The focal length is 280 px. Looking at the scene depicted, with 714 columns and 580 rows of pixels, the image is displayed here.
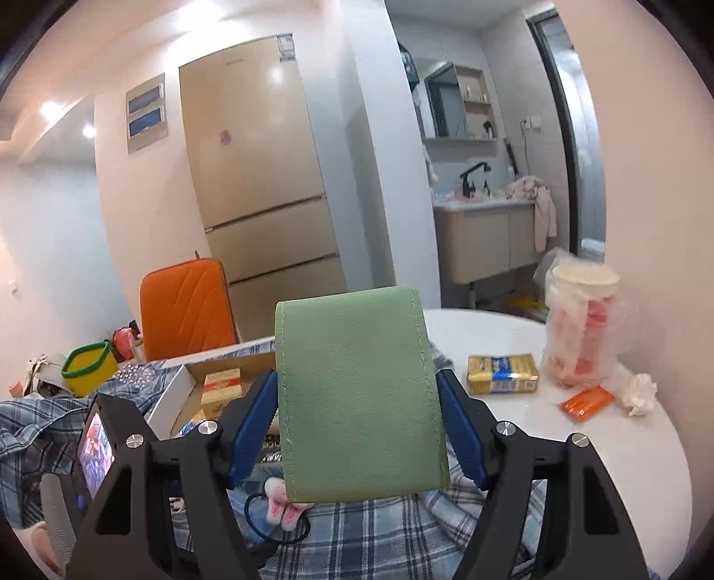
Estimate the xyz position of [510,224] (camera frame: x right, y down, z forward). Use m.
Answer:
(0.863, -0.430, 1.324)

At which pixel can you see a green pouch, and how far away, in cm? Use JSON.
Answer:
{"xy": [359, 393], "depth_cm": 10.9}

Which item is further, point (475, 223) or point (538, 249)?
point (538, 249)

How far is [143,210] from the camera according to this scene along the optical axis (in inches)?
48.93

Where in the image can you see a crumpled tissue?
(641, 393)

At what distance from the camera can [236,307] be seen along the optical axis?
3.600 ft

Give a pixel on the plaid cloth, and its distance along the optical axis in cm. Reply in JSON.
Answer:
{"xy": [379, 536], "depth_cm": 15.6}

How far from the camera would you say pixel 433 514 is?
0.161m

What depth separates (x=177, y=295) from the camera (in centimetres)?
55.1

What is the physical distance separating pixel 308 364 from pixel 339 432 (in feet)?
0.107

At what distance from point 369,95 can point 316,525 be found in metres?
1.370

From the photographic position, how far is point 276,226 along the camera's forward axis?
1026mm

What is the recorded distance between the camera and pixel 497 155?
159.9cm

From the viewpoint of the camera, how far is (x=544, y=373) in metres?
0.277

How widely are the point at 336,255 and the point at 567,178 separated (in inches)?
59.57

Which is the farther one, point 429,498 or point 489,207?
point 489,207

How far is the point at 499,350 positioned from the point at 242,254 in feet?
3.245

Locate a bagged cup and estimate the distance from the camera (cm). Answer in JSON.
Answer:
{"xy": [580, 330], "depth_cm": 21.7}

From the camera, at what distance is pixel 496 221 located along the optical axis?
129.4cm

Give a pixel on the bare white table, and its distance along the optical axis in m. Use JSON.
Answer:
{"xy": [513, 339], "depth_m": 0.363}

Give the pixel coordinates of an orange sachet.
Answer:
(586,402)

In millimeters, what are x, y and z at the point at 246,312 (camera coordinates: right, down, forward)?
(-474, 48, 1116)

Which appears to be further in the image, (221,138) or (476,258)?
(476,258)
